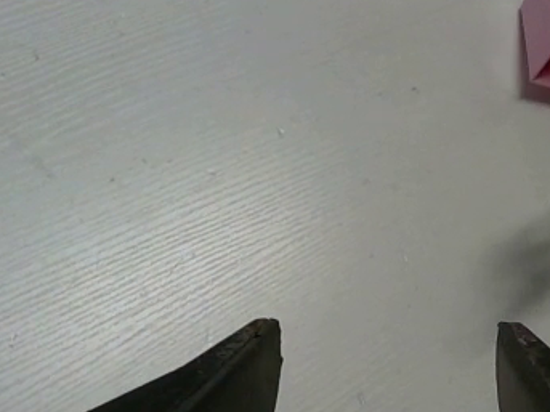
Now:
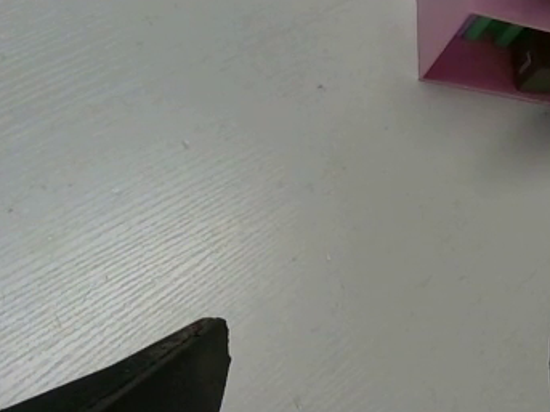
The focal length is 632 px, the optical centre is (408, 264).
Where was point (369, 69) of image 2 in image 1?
[464, 76]
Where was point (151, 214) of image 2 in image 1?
[241, 196]
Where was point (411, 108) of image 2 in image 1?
[501, 118]
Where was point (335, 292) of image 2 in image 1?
[409, 293]
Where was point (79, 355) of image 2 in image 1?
[160, 325]
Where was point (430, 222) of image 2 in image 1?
[509, 233]
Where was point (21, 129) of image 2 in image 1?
[130, 103]
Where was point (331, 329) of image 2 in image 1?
[400, 329]
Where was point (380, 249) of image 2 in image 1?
[457, 255]
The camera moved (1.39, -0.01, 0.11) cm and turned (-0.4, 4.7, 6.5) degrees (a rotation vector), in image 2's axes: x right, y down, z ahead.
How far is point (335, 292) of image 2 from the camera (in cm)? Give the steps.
Match in image 1: (409, 293)
Lens distortion: small
Corrected for the turn = (409, 293) rotated by (0.4, -4.7, -6.5) degrees = (360, 291)
Disparity in x = 360 - 335 = 25 px
Pixels from centre = 360 - 408 = -48 px
Depth = (focal length * move right - pixels from centre * move ahead) / disparity = (632 * 1.39 - (-48) * 0.11) / 25 = (878.48 - (-5.28)) / 25 = 883.76 / 25 = 35.4 cm
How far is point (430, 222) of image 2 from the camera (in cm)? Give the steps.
Match in image 1: (509, 233)
Lens distortion: small
Corrected for the turn = (509, 233) rotated by (0.4, -4.7, -6.5) degrees = (452, 221)
Disparity in x = 452 - 430 = 22 px
Pixels from centre = 452 - 408 = 44 px
Depth = (focal length * move right - pixels from centre * move ahead) / disparity = (632 * 1.39 - 44 * 0.11) / 22 = (878.48 - 4.84) / 22 = 873.64 / 22 = 39.7 cm
